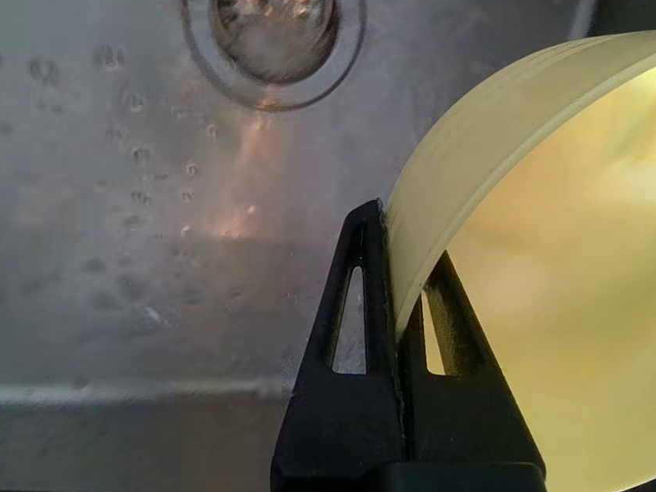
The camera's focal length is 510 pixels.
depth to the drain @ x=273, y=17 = 0.342 m
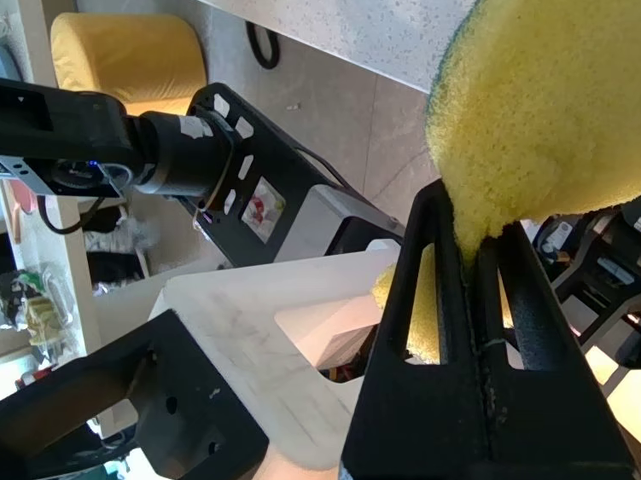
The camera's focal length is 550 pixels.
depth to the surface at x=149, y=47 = 2.232 m
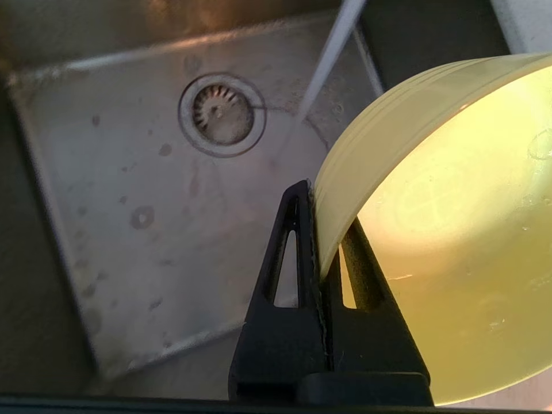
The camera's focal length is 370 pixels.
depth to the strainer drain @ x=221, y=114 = 0.526 m
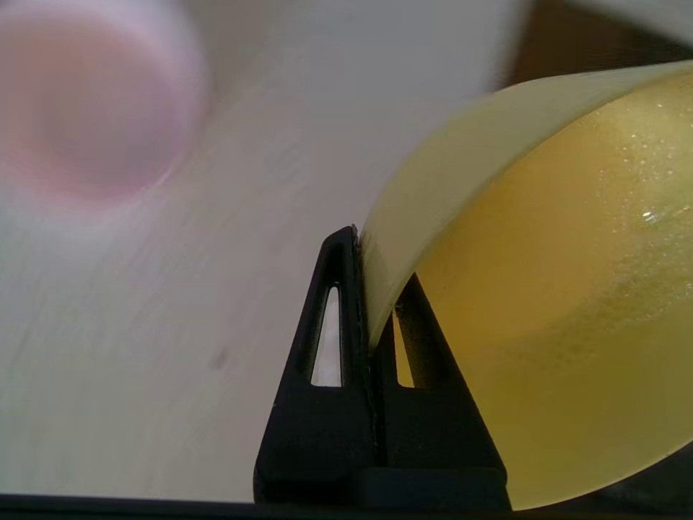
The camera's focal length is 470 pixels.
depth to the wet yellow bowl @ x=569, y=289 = 0.163 m
